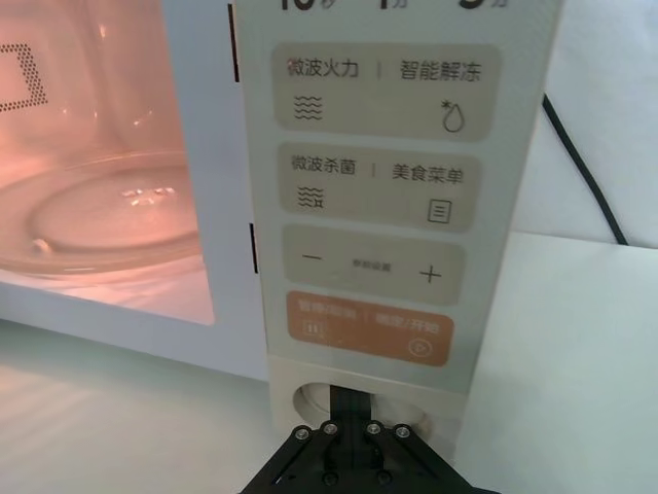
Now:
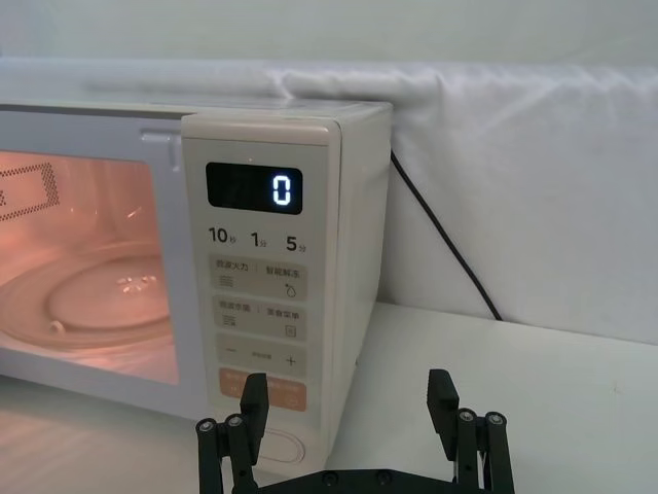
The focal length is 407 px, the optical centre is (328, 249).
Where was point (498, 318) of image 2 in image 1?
[622, 242]
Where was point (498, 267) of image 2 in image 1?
[633, 170]
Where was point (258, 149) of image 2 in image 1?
out of view
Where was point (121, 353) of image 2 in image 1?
[128, 280]
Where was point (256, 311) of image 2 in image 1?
[369, 172]
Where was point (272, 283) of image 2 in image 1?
[413, 102]
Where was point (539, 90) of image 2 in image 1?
out of view
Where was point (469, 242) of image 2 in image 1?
[595, 136]
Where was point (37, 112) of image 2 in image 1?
out of view
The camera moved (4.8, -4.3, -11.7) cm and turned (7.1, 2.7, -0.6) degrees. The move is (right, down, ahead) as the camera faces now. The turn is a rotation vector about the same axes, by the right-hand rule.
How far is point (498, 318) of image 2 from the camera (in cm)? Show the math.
In image 1: (622, 242)
Lens distortion: small
With the camera's turn undone = (622, 242) rotated by (-7.1, -2.7, 0.6) degrees = (595, 295)
Disparity in x = 595 - 498 = 97 px
Pixels from centre = 595 - 328 = 267 px
Depth = (focal length * move right - pixels from centre * move ahead) / disparity = (407 * 4.8 - 267 * (-11.7)) / 97 = (1953.6 - (-3123.9)) / 97 = 5077.5 / 97 = 52.3 cm
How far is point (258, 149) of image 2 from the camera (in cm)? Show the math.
In image 1: out of view, so can't triangulate
Depth by eye ~ 19.9 cm
